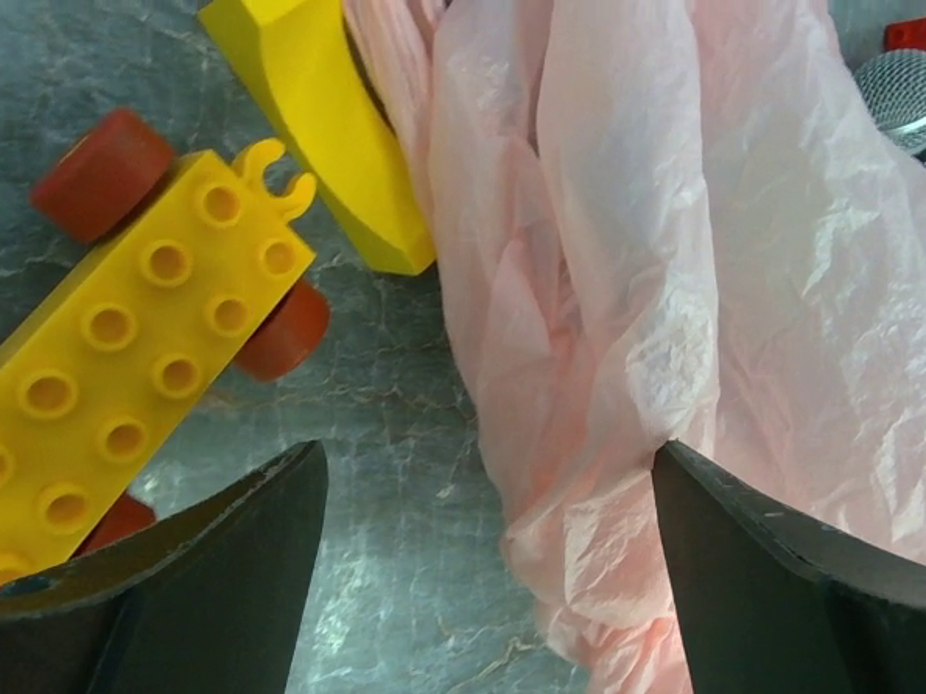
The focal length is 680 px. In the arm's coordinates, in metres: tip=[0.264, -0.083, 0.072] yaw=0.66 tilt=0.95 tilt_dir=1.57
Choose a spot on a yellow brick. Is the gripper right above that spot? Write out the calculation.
Yellow brick: at (77, 406)
Where the gripper would land: (344, 409)
Offset right in the image ≈ -0.072 m
Offset up in the image ≈ 0.017 m
Image right, in the arm's axes = (cos(yaw), sin(yaw)) = (cos(0.66), sin(0.66)) = (0.790, 0.613)
Image up, in the arm's axes = (-sin(yaw), cos(yaw)) = (-0.613, 0.790)
Move = offset right × image right + offset up × image up = -0.072 × (0.790, 0.613) + 0.017 × (-0.613, 0.790) = (-0.067, -0.031) m
New position = tip + move = (0.264, -0.083) + (-0.067, -0.031) = (0.197, -0.114) m
Length of the move = √((-0.067)² + (-0.031)²) = 0.074 m
Lined up (within 0.02 m)? 0.074 ≥ 0.02, so no
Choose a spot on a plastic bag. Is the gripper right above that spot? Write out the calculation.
Plastic bag: at (761, 311)
Where the gripper would land: (344, 409)
Offset right in the image ≈ 0.056 m
Offset up in the image ≈ 0.031 m
Image right, in the arm's axes = (cos(yaw), sin(yaw)) = (cos(0.66), sin(0.66)) = (0.790, 0.613)
Image up, in the arm's axes = (-sin(yaw), cos(yaw)) = (-0.613, 0.790)
Move = offset right × image right + offset up × image up = 0.056 × (0.790, 0.613) + 0.031 × (-0.613, 0.790) = (0.025, 0.059) m
New position = tip + move = (0.264, -0.083) + (0.025, 0.059) = (0.289, -0.024) m
Length of the move = √(0.025² + 0.059²) = 0.064 m
Lined up (within 0.02 m)? 0.064 ≥ 0.02, so no
